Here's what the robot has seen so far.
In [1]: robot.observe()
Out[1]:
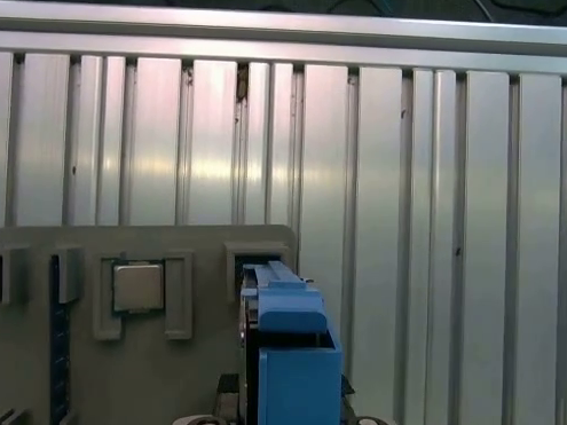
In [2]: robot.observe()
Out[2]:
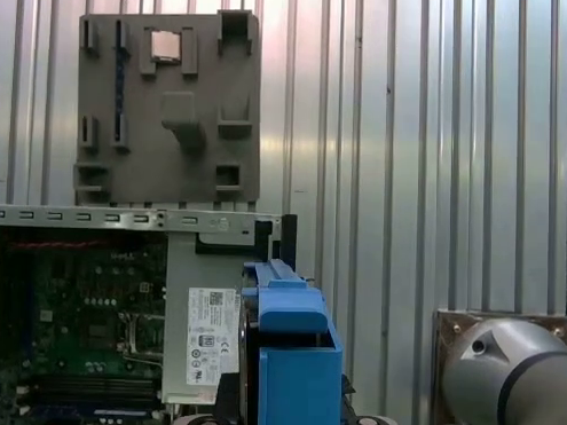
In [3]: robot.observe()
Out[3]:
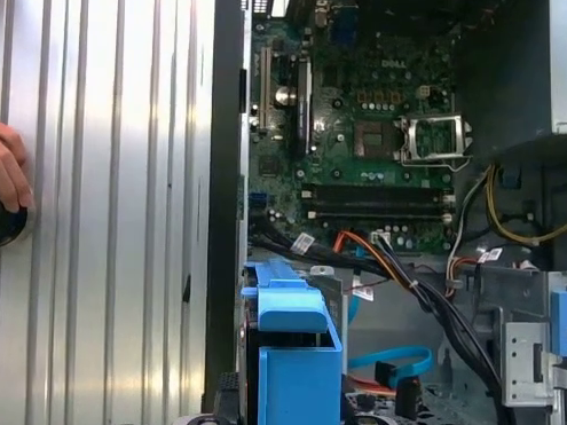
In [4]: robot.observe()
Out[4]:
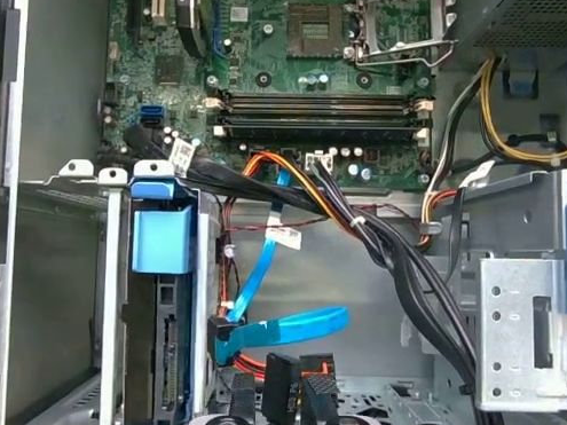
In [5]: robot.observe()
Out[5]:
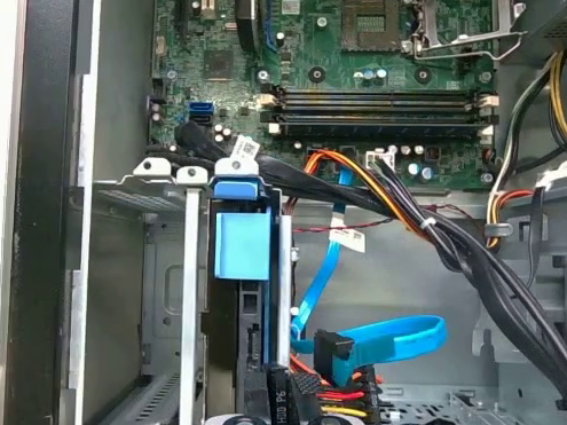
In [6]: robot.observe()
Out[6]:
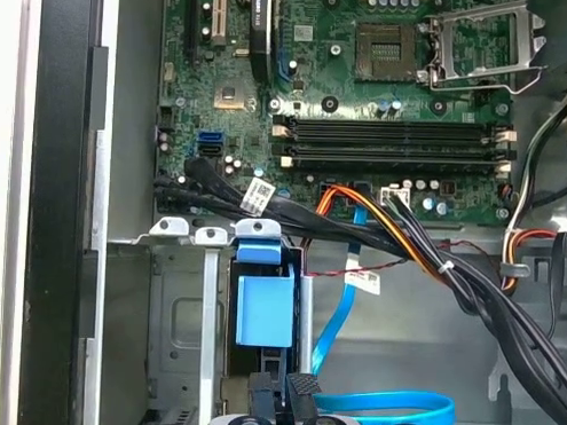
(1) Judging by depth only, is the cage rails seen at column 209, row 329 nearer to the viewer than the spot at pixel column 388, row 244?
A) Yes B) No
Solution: A) Yes
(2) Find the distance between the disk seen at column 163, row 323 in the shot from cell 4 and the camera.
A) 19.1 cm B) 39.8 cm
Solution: A) 19.1 cm
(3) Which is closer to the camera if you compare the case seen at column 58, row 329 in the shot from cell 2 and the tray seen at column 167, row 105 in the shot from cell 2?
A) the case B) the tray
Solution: B) the tray
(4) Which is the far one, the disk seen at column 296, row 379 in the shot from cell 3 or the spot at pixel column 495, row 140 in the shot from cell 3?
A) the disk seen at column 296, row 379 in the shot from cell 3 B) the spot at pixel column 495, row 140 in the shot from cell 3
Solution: B) the spot at pixel column 495, row 140 in the shot from cell 3
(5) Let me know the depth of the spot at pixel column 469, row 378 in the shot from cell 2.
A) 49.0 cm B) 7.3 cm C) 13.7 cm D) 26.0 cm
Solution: A) 49.0 cm
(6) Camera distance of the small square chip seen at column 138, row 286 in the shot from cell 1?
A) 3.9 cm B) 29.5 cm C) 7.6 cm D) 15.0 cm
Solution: B) 29.5 cm
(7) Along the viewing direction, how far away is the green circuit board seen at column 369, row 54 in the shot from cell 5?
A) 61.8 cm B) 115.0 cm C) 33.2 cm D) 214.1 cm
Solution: C) 33.2 cm
